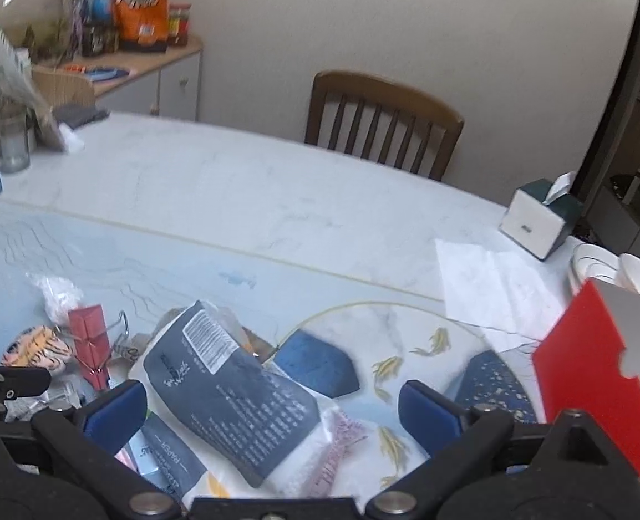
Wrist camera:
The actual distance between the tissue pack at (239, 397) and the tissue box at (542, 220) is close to 0.511 metres.
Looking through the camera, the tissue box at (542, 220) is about 0.522 metres away.
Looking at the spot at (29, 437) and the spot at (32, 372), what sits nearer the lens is the spot at (29, 437).
